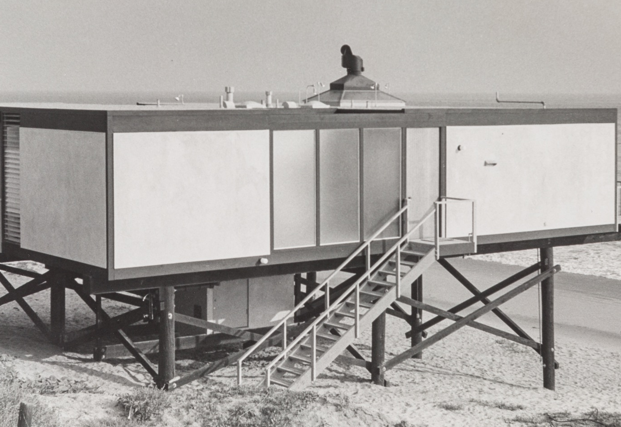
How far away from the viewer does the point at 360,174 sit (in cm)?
1848

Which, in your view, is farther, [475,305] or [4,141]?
[475,305]

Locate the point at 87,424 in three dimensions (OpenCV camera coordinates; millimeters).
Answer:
(-3374, 3191, 14662)

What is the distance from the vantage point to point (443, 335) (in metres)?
20.6

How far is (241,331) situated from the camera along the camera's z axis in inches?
765

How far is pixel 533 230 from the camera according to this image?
67.3 feet

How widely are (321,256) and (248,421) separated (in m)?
4.04

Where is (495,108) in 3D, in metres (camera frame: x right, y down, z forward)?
(3.79, -2.15, 19.93)

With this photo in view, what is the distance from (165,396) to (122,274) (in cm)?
226

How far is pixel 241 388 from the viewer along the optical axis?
17.3 m

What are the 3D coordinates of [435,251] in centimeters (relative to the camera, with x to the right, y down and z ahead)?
(238, 72, 1854)

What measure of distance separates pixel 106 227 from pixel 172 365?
327 centimetres

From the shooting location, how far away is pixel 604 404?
800 inches

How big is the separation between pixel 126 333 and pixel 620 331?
56.8ft

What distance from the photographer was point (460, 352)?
79.8 feet

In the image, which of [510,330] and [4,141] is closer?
[4,141]

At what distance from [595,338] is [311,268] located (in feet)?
47.4

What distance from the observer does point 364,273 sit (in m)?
18.0

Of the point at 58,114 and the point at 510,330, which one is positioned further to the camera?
the point at 510,330

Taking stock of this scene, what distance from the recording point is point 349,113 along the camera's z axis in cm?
1846

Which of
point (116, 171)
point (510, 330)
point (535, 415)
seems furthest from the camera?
point (510, 330)

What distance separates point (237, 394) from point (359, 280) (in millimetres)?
2955

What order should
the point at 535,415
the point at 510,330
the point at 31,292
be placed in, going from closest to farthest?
1. the point at 535,415
2. the point at 31,292
3. the point at 510,330
